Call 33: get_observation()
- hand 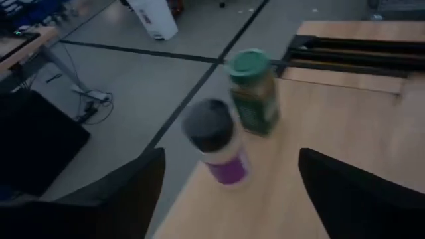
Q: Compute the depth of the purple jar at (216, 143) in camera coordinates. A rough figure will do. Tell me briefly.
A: Approximately 0.2 m.
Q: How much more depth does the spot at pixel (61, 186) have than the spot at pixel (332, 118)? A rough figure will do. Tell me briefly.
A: Roughly 1.4 m farther from the camera.
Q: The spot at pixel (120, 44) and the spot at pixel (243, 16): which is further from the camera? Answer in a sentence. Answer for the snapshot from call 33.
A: My answer is the spot at pixel (120, 44).
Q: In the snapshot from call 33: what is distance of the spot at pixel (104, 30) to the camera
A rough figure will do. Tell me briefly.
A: Around 3.5 m.
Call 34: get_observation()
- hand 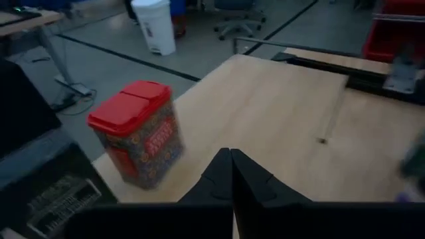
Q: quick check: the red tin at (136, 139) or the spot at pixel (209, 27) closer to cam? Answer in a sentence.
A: That's the red tin at (136, 139).
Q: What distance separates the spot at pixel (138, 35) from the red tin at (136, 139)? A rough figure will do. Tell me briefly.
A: Roughly 3.7 m.
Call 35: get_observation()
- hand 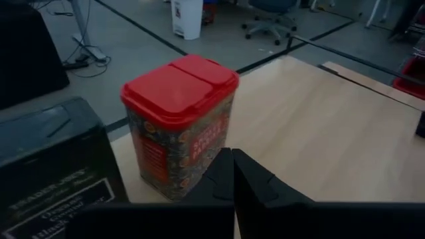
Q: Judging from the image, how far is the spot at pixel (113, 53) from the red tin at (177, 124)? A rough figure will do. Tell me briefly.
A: Close to 2.4 m.
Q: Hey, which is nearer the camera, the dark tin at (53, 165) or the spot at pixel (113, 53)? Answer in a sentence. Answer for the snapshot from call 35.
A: The dark tin at (53, 165) is nearer.
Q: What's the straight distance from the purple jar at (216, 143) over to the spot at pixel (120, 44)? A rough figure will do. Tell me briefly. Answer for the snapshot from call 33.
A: Somewhere around 3.2 m.
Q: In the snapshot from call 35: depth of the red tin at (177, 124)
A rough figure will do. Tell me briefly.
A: Estimated at 0.1 m.
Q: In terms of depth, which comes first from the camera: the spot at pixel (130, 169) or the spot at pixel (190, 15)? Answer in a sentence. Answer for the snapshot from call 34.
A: The spot at pixel (130, 169) is nearer the lens.
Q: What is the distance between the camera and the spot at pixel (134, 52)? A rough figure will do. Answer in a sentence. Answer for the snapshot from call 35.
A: It's 2.3 m away.
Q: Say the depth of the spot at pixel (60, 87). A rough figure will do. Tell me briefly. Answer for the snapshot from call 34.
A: 2.3 m, roughly.
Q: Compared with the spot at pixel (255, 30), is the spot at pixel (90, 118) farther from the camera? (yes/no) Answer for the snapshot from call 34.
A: no
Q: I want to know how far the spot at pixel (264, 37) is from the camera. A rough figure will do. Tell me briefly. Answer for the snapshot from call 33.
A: Depth: 2.1 m.
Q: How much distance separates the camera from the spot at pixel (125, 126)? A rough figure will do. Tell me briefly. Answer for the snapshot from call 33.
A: Close to 1.8 m.
